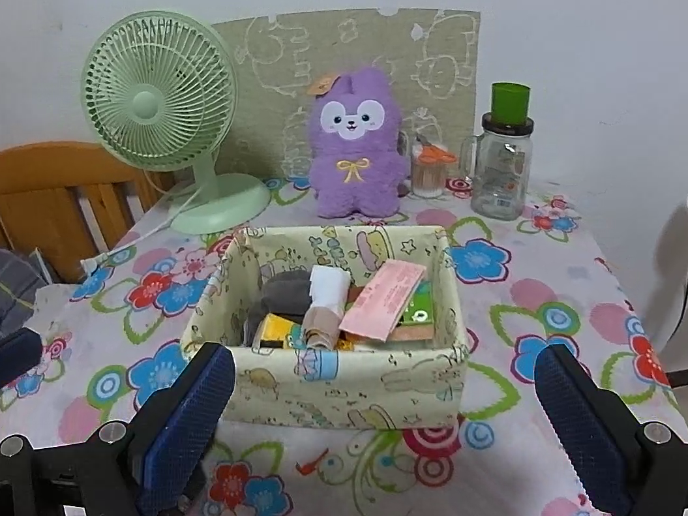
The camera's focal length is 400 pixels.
Tell me how wide the purple plush at pixel x=359, y=166 is. Answer in centimeters. Just the number. 12.4
From this vantage point, how far off is the pink packet at pixel x=377, y=310 (centimeters)? Just the number. 31.0
What distance is the purple plush at pixel x=359, y=166 from the camera at (centimeters)? Just the number. 54.1
Measure the pink packet at pixel x=377, y=310 to the purple plush at pixel x=359, y=166, straight line. Answer in centimeters. Just the number. 27.9
